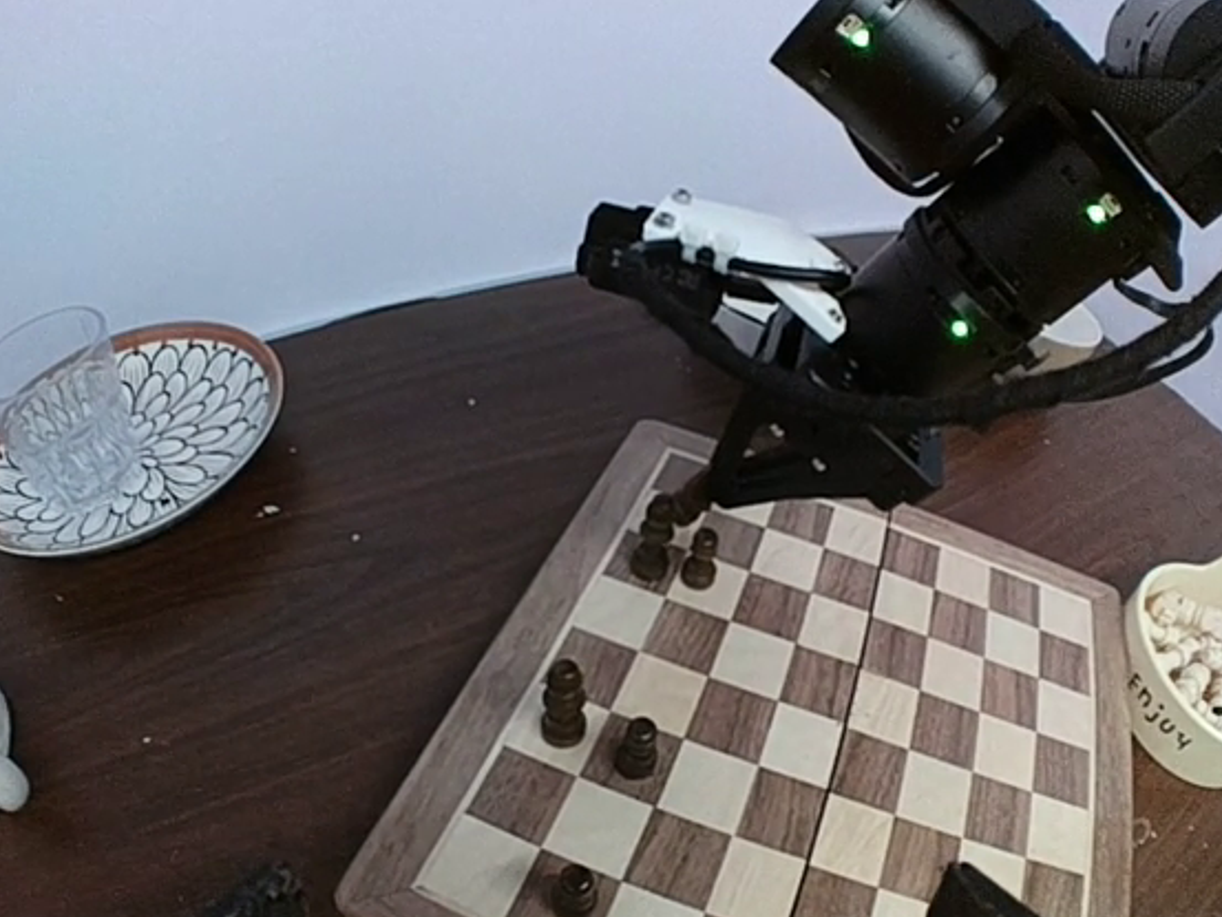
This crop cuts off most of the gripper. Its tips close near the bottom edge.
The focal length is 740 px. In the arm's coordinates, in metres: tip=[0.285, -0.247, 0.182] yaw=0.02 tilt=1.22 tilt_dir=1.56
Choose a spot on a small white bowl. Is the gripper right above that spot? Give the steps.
Small white bowl: at (1178, 739)
Going straight down, the gripper lands: below the picture
Gap right in the picture ~ 0.288 m
Gap up in the picture ~ 0.103 m
Picture right, in the arm's axes = (cos(yaw), sin(yaw)) = (cos(0.02), sin(0.02)) = (1.000, 0.020)
Picture up, in the arm's axes = (-sin(yaw), cos(yaw)) = (-0.020, 1.000)
Move = gap right * picture right + gap up * picture up = 0.288 * (1.000, 0.020) + 0.103 * (-0.020, 1.000) = (0.286, 0.109) m
Goal = tip + move = (0.285, -0.247) + (0.286, 0.109) = (0.571, -0.138) m
Length of the move = sqrt(0.286**2 + 0.109**2) = 0.306 m
Lined up (within 0.02 m)? 0.306 >= 0.02, so no
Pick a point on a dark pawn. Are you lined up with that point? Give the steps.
Dark pawn: at (633, 761)
Going straight down, the gripper lands: below the picture
Gap right in the picture ~ 0.017 m
Gap up in the picture ~ 0.095 m
Picture right, in the arm's axes = (cos(yaw), sin(yaw)) = (cos(0.02), sin(0.02)) = (1.000, 0.020)
Picture up, in the arm's axes = (-sin(yaw), cos(yaw)) = (-0.020, 1.000)
Move = gap right * picture right + gap up * picture up = 0.017 * (1.000, 0.020) + 0.095 * (-0.020, 1.000) = (0.015, 0.095) m
Goal = tip + move = (0.285, -0.247) + (0.015, 0.095) = (0.300, -0.152) m
Length of the move = sqrt(0.015**2 + 0.095**2) = 0.096 m
Lined up (within 0.02 m)? 0.096 >= 0.02, so no
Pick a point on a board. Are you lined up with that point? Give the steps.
Board: at (885, 701)
Going straight down, the gripper lands: below the picture
Gap right in the picture ~ 0.123 m
Gap up in the picture ~ 0.129 m
Picture right, in the arm's axes = (cos(yaw), sin(yaw)) = (cos(0.02), sin(0.02)) = (1.000, 0.020)
Picture up, in the arm's axes = (-sin(yaw), cos(yaw)) = (-0.020, 1.000)
Move = gap right * picture right + gap up * picture up = 0.123 * (1.000, 0.020) + 0.129 * (-0.020, 1.000) = (0.120, 0.131) m
Goal = tip + move = (0.285, -0.247) + (0.120, 0.131) = (0.405, -0.116) m
Length of the move = sqrt(0.120**2 + 0.131**2) = 0.178 m
Lined up (within 0.02 m)? 0.178 >= 0.02, so no
